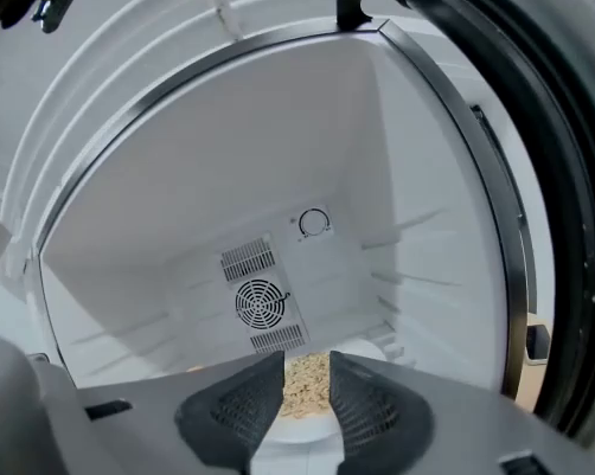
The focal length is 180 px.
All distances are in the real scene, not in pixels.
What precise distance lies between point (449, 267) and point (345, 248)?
185 mm

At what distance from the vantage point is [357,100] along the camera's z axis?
3.94 inches

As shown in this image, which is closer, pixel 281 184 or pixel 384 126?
pixel 384 126

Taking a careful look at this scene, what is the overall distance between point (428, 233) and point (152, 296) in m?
0.379

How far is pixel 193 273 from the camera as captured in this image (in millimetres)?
289

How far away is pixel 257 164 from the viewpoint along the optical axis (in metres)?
0.158

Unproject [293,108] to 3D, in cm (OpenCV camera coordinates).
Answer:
(-0.4, -8.6, 10.8)

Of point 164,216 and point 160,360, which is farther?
point 160,360

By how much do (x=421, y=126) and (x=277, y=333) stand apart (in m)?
0.299

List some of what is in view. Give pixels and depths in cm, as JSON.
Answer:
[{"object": "fan grille", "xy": [258, 303], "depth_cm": 27.0}]

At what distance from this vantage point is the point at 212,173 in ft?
0.486

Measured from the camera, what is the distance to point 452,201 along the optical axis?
68 mm

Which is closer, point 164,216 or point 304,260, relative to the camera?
point 164,216

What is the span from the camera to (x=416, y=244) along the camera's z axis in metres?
0.106

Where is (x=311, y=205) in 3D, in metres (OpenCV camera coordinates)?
(0.021, -0.049, 0.275)

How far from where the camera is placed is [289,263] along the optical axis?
271 millimetres

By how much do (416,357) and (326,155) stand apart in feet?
0.736

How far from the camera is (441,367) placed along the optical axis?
93 mm
